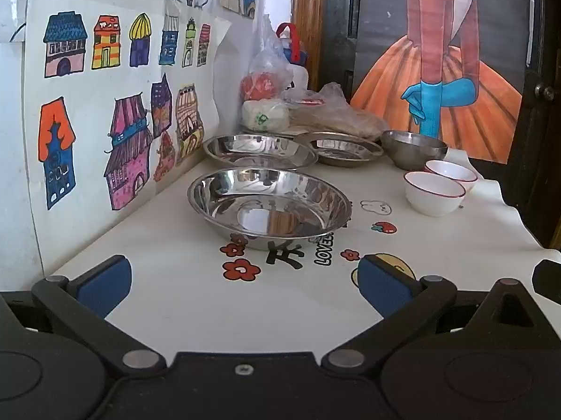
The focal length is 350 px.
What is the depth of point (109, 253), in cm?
28.7
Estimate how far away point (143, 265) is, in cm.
27.9
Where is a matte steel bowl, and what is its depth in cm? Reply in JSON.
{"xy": [234, 150], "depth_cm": 53.0}
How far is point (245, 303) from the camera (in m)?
0.248
